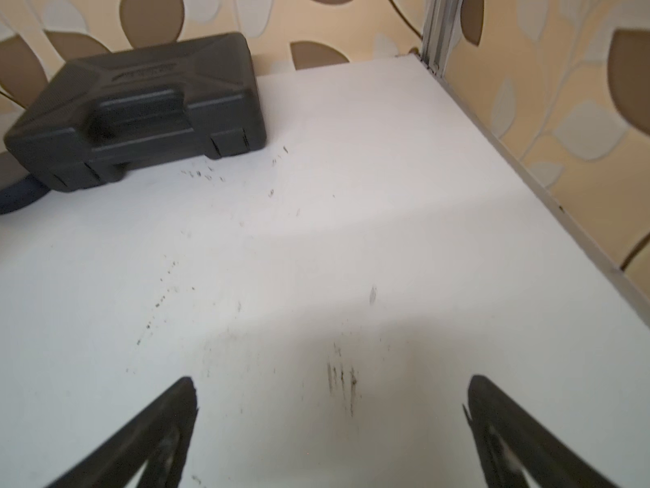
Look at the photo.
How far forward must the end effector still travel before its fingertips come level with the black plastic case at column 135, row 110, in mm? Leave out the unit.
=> 261
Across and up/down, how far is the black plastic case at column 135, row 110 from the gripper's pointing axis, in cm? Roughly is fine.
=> left 21, up 7
